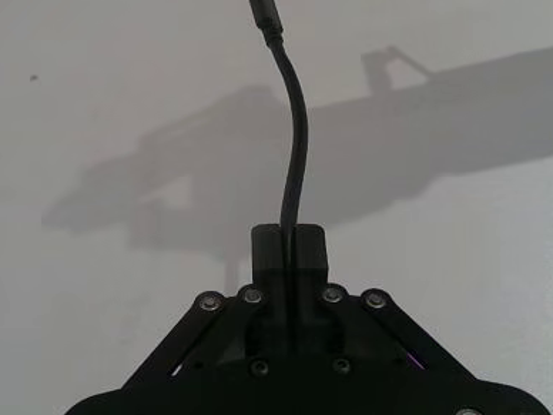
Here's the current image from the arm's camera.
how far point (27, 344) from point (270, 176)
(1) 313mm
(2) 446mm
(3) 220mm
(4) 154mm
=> (4) 154mm
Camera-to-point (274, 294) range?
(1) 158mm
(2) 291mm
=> (1) 158mm
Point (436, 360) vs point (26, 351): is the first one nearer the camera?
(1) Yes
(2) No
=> (1) Yes
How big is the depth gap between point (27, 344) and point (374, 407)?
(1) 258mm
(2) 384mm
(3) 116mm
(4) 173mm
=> (4) 173mm
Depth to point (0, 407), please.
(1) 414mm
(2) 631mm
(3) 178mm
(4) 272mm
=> (4) 272mm
